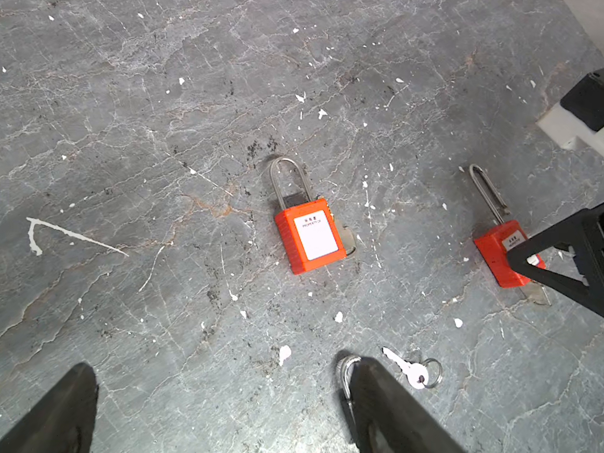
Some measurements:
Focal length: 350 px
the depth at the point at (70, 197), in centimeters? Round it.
21 centimeters
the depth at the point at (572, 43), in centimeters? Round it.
56 centimeters
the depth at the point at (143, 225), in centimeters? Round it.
23 centimeters
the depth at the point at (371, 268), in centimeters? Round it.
31 centimeters
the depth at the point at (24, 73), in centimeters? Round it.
21 centimeters
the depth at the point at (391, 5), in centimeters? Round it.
42 centimeters
